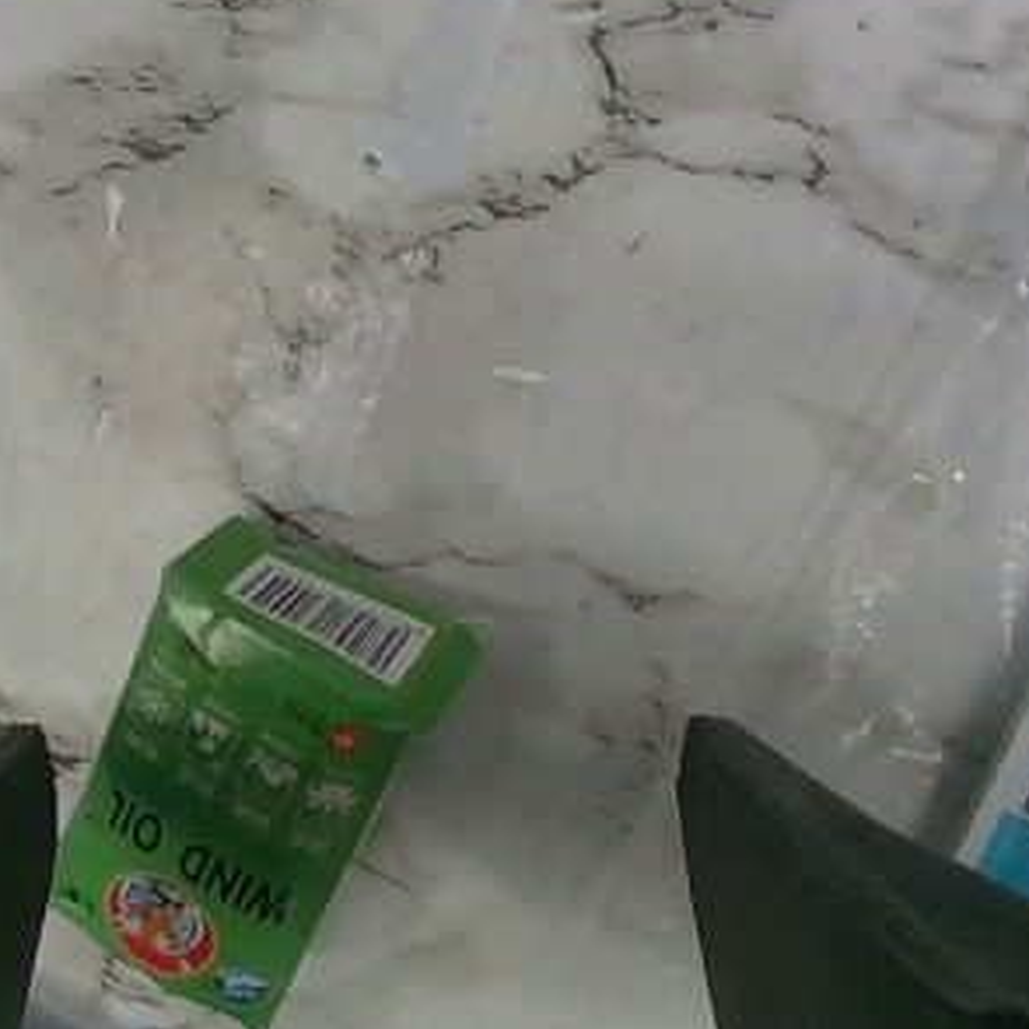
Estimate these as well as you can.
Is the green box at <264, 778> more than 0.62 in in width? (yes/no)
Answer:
yes
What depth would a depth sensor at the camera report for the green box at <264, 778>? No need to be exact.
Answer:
approximately 6 in
